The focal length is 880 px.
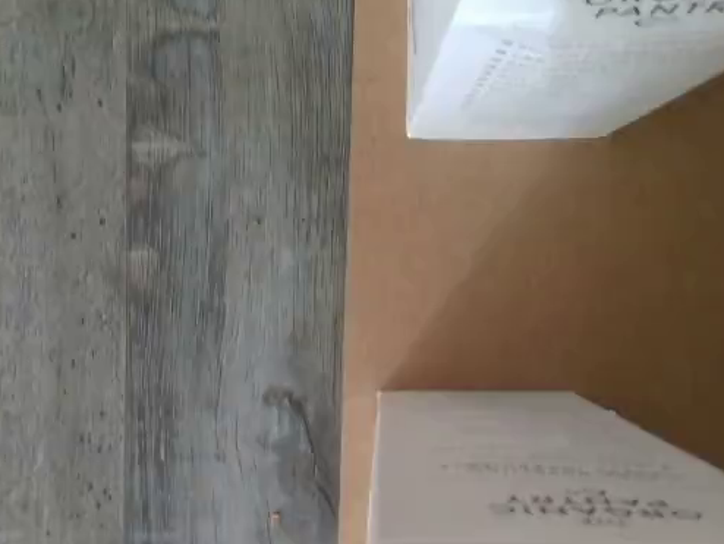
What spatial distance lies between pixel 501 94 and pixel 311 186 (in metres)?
0.163

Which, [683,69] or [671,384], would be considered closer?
[683,69]

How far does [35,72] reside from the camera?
363 mm

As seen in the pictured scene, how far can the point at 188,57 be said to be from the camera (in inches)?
14.37

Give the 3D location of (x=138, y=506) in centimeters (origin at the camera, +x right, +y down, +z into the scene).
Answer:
(-9.3, 9.7, 36.5)

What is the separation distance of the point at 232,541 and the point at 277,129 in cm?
17.2

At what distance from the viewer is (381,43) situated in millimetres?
296

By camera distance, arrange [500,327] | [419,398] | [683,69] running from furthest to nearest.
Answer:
[500,327] → [419,398] → [683,69]

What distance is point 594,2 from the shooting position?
5.27 inches

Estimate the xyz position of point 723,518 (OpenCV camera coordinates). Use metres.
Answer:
(0.052, 0.035, 0.129)

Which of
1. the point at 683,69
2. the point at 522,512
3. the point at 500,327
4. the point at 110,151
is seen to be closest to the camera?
the point at 522,512

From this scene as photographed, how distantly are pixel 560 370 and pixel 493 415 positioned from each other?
0.220ft

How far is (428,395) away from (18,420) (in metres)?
0.183

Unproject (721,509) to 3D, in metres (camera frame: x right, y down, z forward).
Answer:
(0.054, 0.035, 0.134)

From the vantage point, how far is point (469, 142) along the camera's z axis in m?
0.295

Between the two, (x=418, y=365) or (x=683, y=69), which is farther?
(x=418, y=365)

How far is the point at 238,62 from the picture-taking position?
365 mm

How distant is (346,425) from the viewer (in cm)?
29.8

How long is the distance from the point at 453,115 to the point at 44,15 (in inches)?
7.99

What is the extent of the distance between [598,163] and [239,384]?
170 mm

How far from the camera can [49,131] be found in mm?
363

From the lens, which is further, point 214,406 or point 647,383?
point 214,406

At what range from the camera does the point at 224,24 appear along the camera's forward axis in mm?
365
